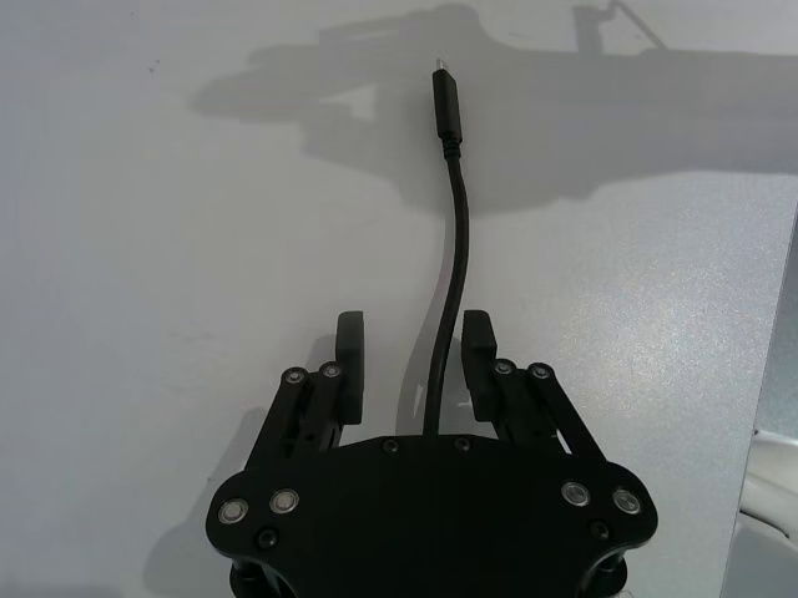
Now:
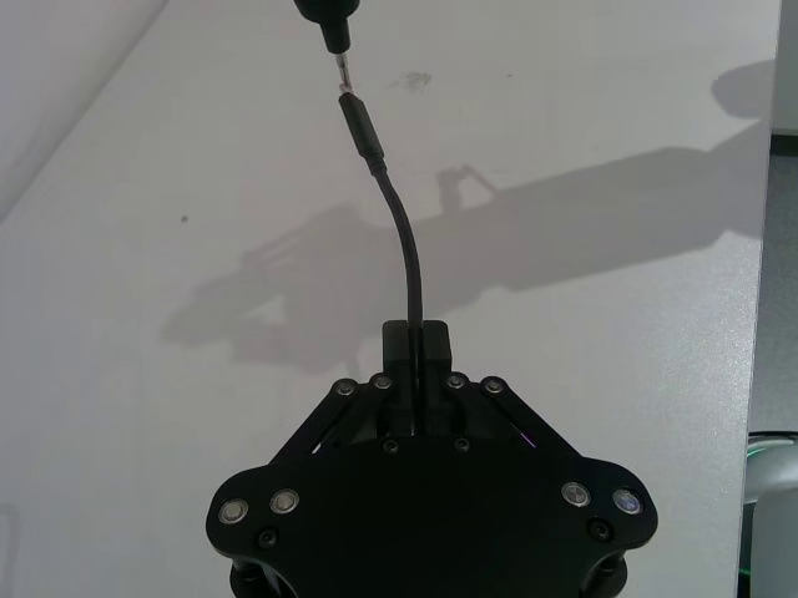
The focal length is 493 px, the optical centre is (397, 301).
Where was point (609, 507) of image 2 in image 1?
on the gripper
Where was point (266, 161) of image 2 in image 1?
out of view
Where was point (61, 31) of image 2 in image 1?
out of view
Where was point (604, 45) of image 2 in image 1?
out of view
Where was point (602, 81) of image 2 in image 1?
out of view
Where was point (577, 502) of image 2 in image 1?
on the gripper
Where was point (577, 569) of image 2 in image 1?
on the gripper
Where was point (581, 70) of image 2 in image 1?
out of view
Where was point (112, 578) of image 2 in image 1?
out of view
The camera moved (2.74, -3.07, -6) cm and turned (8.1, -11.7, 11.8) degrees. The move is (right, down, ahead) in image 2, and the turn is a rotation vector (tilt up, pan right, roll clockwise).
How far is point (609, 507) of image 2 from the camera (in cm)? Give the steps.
Match in image 1: it moves with the camera, so can't triangulate
Depth ~ 9.8 cm
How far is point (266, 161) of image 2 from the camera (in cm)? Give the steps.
Match in image 1: out of view, so can't triangulate
Depth ~ 34.5 cm
